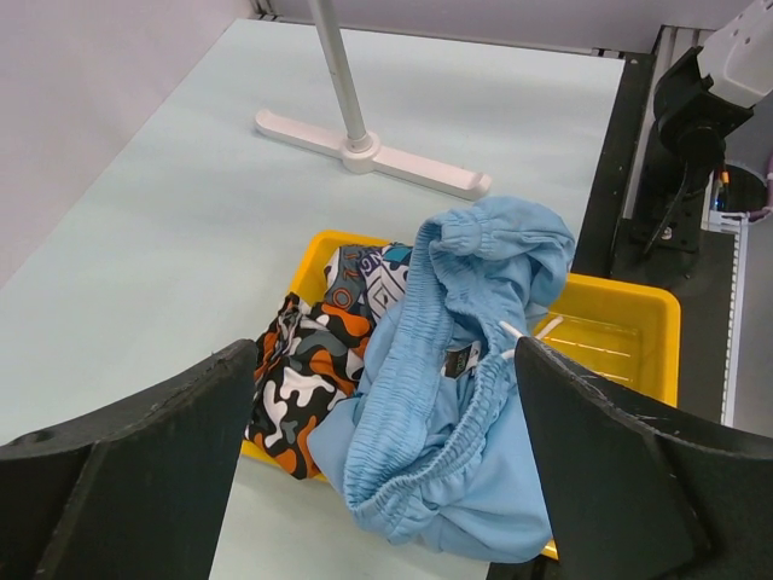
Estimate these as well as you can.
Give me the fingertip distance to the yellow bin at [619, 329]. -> 40.6 cm
